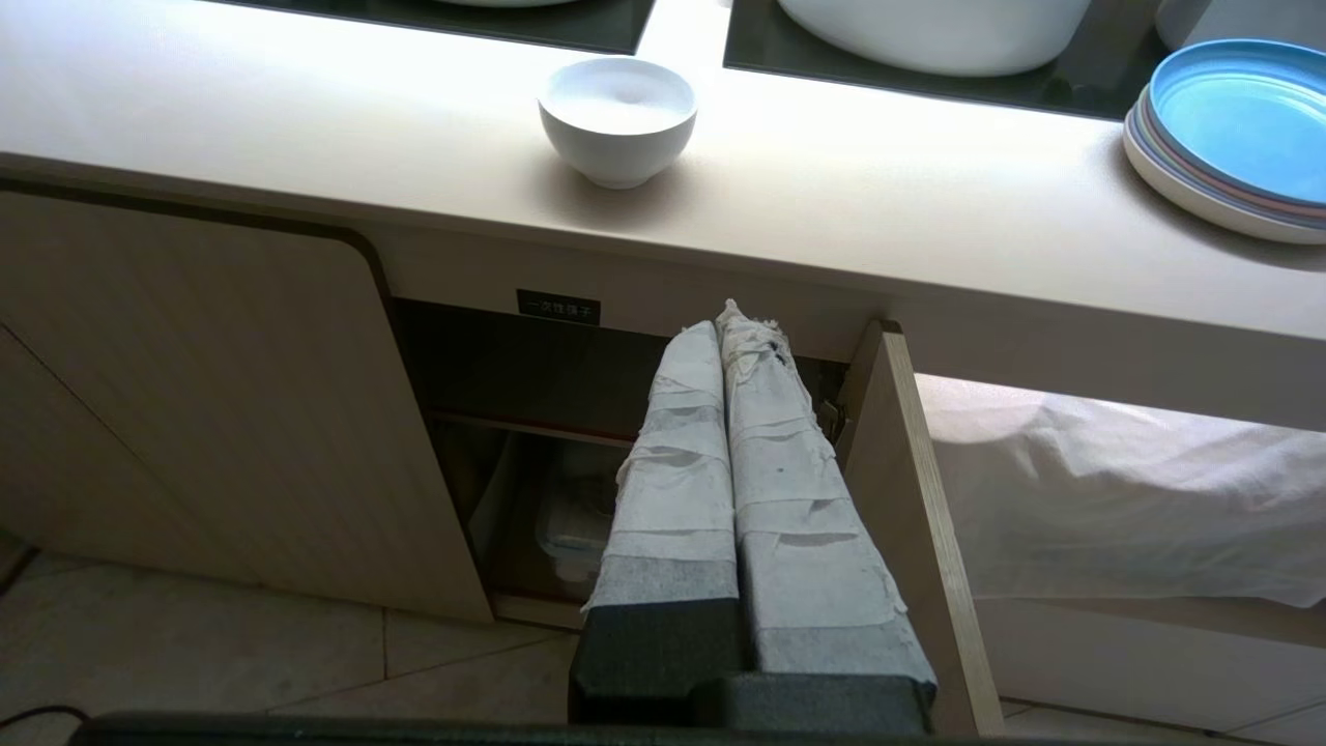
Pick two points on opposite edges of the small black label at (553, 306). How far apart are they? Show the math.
Physical size: about 6.8 cm
Edges: (518, 301), (600, 313)
Apparent size = sqrt((600 - 518)^2 + (313 - 301)^2) = 83 px
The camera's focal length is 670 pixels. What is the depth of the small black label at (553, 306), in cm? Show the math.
Depth = focal length * physical size / apparent size = 670 * 6.8 / 83 = 54.9 cm
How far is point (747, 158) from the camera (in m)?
0.543
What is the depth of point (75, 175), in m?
0.482
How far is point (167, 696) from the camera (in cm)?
110.5
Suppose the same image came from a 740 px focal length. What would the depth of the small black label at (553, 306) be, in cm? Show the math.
Depth = focal length * physical size / apparent size = 740 * 6.8 / 83 = 60.6 cm
